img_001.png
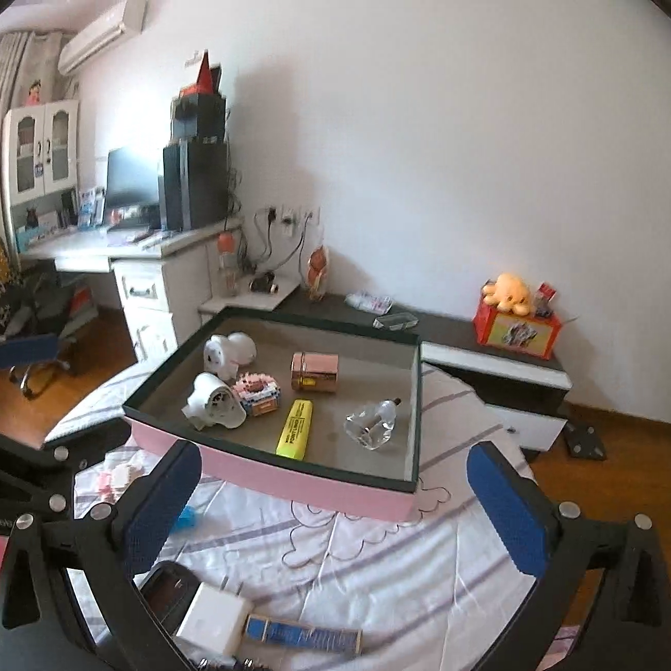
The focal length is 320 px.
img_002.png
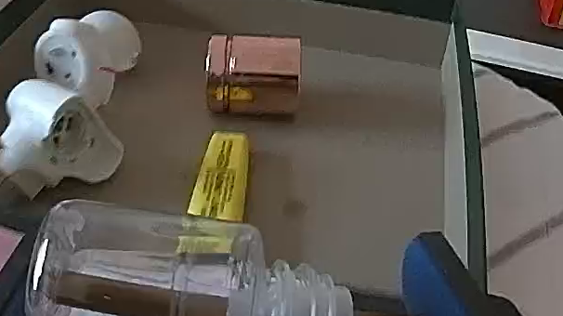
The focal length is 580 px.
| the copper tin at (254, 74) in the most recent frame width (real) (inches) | 2.0 |
